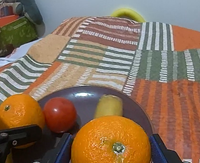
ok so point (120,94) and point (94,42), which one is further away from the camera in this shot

point (94,42)

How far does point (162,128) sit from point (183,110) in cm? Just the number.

5.7

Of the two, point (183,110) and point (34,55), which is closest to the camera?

point (183,110)

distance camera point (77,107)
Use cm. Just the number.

22.7

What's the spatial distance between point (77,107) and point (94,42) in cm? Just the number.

24.8

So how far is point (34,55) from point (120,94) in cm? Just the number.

29.2

